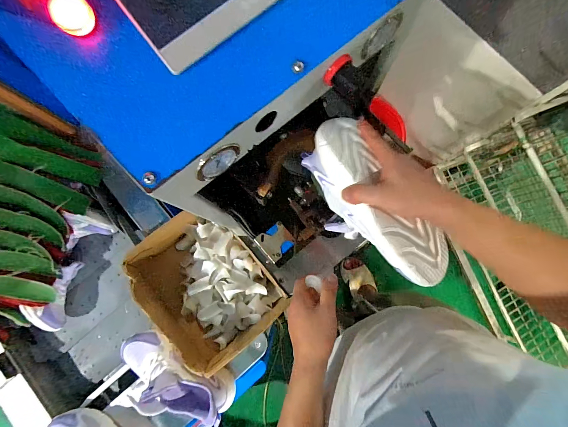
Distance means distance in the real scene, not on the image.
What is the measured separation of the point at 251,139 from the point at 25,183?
2.074 ft

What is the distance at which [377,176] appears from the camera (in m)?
0.407

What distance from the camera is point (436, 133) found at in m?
1.131

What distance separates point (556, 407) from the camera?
0.218m

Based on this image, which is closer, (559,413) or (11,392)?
(559,413)

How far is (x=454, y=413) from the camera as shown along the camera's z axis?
0.856 ft

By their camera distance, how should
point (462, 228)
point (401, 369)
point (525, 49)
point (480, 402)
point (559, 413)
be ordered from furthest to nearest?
point (525, 49) > point (462, 228) > point (401, 369) > point (480, 402) > point (559, 413)

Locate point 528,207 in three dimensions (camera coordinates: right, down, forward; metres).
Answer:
(0.888, -0.023, 1.030)

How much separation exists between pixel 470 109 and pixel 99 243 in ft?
3.925

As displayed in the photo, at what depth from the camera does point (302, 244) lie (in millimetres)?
704

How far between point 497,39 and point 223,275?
911mm

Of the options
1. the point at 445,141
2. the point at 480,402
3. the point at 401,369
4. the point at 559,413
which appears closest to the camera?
the point at 559,413

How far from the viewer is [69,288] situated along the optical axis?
0.754 meters

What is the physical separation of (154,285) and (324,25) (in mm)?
630

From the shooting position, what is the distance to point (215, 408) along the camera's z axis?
0.585 m

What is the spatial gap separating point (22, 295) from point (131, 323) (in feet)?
0.839

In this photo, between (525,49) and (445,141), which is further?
(445,141)

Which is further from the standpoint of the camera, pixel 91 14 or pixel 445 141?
pixel 445 141

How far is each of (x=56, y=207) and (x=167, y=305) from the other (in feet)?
1.197

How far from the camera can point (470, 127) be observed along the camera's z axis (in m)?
0.964

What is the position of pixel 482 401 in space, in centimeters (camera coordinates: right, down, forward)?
(18.2, 17.2, 25.9)

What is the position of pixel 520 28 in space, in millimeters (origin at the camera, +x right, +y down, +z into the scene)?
(560, -438, 672)

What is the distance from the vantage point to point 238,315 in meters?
0.678
